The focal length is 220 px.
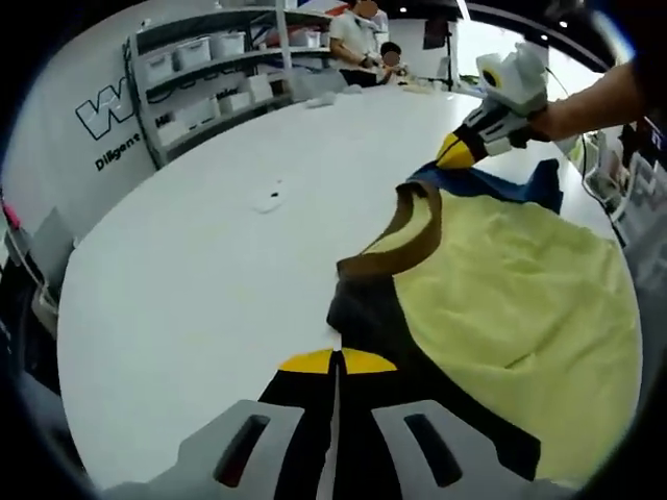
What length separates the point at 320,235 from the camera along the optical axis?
206 millimetres

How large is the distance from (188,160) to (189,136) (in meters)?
1.31

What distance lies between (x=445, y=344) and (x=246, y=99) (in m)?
2.39

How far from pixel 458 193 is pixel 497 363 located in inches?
7.48

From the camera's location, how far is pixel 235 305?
160 mm

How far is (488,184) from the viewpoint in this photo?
220mm

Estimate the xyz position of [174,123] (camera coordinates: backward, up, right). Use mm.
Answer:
(-1180, 1004, -1295)

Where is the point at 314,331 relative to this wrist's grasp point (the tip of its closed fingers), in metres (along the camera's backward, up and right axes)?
(-0.017, -0.005, -0.013)

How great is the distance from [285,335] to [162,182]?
547 mm

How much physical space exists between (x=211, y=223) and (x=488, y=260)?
304mm

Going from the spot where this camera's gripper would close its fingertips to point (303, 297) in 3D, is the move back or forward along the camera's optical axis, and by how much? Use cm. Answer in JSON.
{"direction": "forward", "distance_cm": 3.7}

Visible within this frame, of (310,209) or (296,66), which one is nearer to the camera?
(310,209)

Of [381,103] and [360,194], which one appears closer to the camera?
[360,194]

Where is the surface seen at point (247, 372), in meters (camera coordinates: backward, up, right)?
(-0.122, -0.082, -0.060)

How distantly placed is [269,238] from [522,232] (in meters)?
0.27

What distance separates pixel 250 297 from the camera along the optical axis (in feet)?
0.54

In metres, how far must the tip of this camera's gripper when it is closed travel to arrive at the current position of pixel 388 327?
0.04

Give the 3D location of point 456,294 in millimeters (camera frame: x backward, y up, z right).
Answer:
(-143, -33, 87)

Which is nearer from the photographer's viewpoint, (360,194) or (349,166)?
(360,194)

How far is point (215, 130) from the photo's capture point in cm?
180.6

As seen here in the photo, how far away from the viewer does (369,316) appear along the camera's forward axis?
0.14m

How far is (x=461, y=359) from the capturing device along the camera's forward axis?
0.11 meters

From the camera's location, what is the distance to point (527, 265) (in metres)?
0.15

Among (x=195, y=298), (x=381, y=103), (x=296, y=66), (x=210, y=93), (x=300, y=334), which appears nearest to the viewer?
(x=300, y=334)

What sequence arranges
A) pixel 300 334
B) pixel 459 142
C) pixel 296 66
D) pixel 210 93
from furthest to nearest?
pixel 296 66 → pixel 210 93 → pixel 459 142 → pixel 300 334

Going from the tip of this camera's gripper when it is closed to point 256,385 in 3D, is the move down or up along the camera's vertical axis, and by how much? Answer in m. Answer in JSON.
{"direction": "down", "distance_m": 0.037}

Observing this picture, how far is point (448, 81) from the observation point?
1.41 metres
